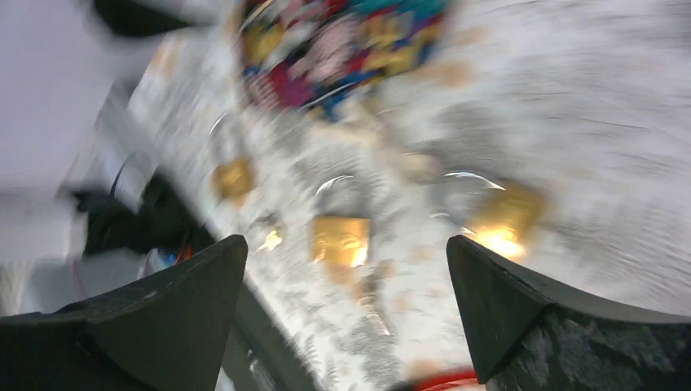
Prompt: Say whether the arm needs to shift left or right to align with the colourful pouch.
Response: Left.

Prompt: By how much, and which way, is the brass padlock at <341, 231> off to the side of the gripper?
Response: Left 0.007 m.

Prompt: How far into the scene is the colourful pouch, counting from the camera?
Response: About 0.371 m.

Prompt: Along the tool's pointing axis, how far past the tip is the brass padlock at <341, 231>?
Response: About 0.139 m.

